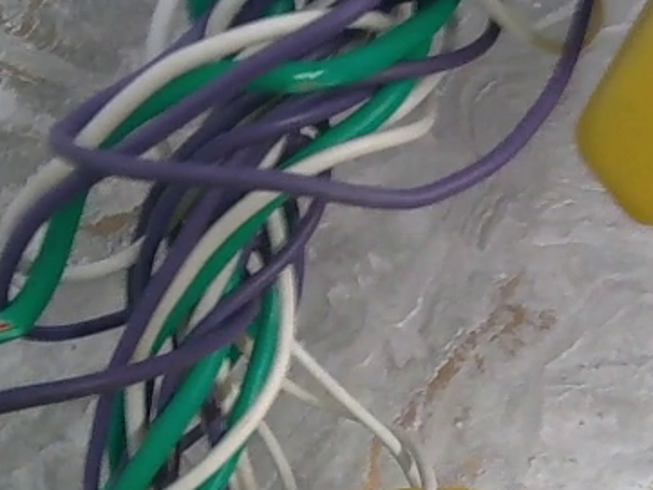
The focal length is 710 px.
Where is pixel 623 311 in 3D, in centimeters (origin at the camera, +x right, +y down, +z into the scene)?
(6.9, 1.5, 15.7)

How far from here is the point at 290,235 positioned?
8.8cm

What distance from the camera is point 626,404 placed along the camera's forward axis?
14.7 cm

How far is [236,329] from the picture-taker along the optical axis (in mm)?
87

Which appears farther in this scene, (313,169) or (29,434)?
(29,434)

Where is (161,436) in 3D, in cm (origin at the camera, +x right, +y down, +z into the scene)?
(-1.9, 2.3, 8.7)

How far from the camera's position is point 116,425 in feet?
0.30

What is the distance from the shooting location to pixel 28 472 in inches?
5.09

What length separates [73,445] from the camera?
0.433 ft

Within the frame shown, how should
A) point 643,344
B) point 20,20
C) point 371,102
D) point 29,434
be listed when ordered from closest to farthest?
1. point 371,102
2. point 29,434
3. point 643,344
4. point 20,20

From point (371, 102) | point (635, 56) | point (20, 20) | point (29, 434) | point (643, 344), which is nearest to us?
point (635, 56)

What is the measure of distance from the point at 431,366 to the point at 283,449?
0.04 m

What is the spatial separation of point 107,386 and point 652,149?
0.215ft

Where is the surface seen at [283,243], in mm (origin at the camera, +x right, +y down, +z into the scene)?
(-5, 0, 88)

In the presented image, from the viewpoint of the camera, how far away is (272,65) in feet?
0.24

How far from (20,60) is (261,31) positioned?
11.7 cm

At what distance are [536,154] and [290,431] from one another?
0.304 ft

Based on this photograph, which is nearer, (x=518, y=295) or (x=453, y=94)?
(x=518, y=295)

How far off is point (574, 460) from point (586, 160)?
88 mm

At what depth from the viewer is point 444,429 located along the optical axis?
0.460 ft

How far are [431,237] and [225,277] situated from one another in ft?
0.27

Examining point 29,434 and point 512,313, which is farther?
point 512,313

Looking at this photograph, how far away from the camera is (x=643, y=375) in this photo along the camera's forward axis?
150 millimetres
